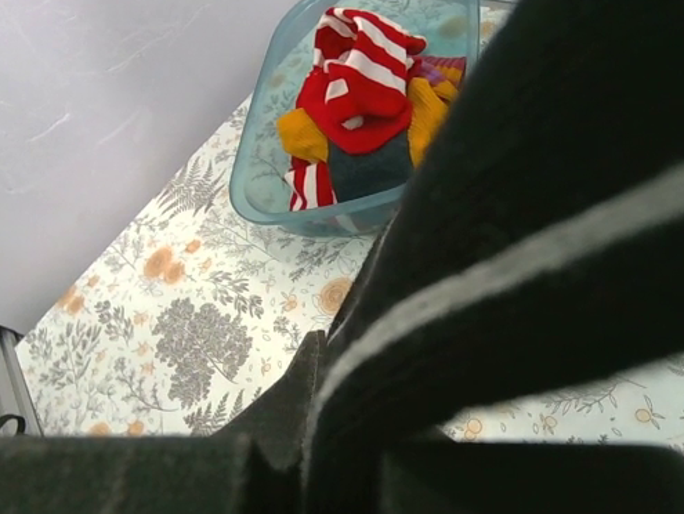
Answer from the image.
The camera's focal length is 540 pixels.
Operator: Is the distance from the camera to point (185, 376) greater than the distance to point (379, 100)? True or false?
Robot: True
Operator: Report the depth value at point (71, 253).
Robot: 76.6 centimetres
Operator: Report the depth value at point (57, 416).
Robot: 60.7 centimetres
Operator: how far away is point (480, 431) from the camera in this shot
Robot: 38.0 centimetres
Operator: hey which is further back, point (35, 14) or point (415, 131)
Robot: Point (35, 14)
